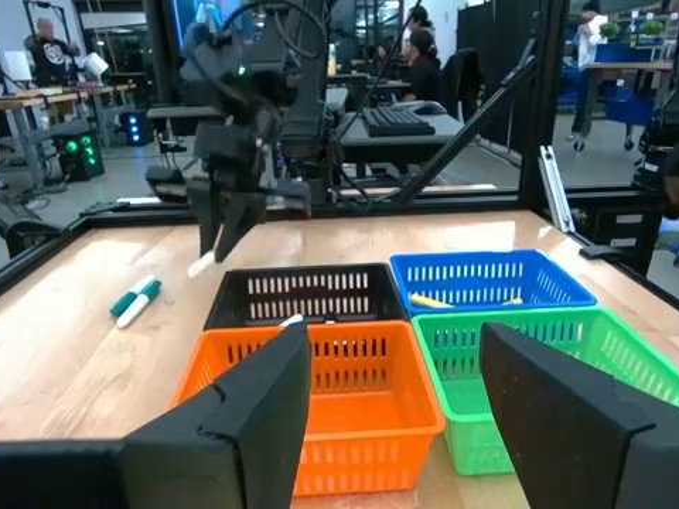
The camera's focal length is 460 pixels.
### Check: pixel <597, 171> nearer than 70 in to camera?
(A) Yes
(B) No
(B)

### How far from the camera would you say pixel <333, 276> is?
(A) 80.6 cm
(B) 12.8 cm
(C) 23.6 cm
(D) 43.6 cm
(D)

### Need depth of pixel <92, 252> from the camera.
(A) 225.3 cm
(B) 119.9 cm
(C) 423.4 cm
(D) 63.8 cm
(D)

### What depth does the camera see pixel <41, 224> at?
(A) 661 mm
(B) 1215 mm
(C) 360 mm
(A)

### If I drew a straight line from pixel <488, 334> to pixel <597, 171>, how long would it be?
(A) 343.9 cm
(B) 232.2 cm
(A)

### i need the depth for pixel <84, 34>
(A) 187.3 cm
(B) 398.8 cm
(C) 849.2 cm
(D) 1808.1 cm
(B)

